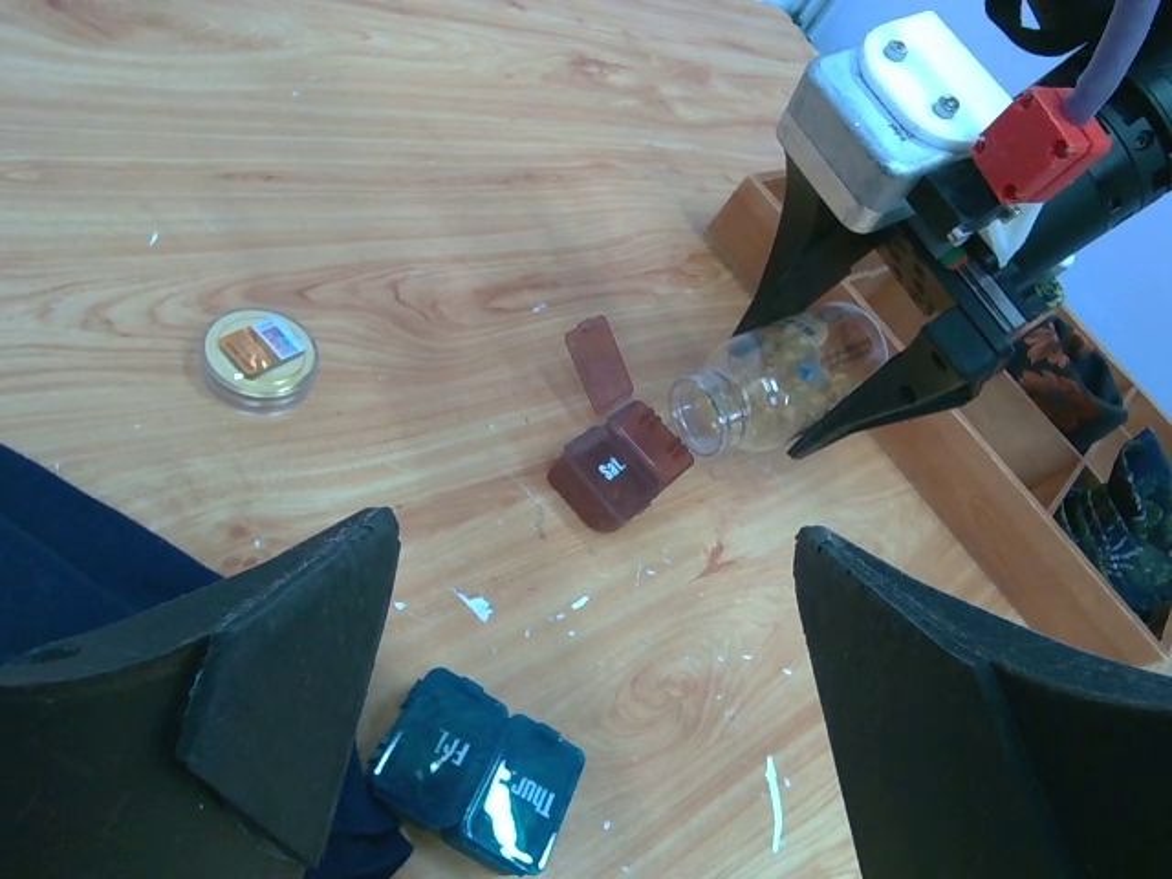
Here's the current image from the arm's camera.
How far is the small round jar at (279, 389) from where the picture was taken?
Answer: 0.256 m
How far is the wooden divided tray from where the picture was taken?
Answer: 0.386 m
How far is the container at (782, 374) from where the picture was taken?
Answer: 0.289 m
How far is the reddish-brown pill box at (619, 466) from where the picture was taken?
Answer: 0.294 m
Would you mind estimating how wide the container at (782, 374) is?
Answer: 0.046 m
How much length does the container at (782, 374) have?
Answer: 0.097 m
